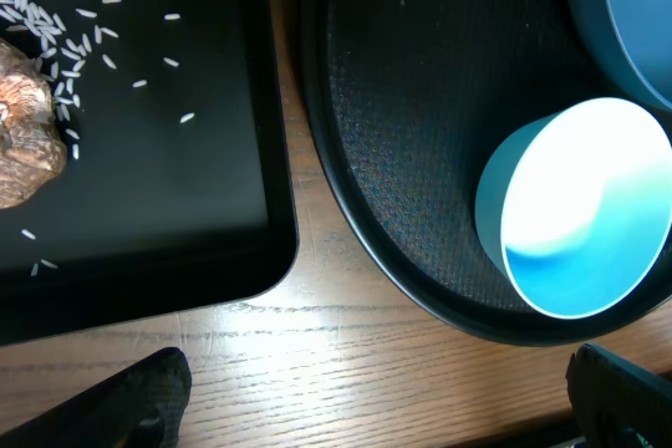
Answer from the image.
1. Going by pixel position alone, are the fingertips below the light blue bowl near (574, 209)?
Yep.
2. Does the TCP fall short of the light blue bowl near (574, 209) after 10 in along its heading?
nope
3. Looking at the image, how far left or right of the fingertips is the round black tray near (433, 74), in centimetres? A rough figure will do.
Should be 3 cm to the right.
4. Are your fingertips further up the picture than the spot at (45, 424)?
Yep.
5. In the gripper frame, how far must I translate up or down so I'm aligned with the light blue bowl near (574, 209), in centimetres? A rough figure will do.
Move the gripper 3 cm down.
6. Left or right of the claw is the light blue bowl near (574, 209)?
Right, I think.
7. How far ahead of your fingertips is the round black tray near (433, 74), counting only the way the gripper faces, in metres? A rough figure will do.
I'd say 0.16 m.
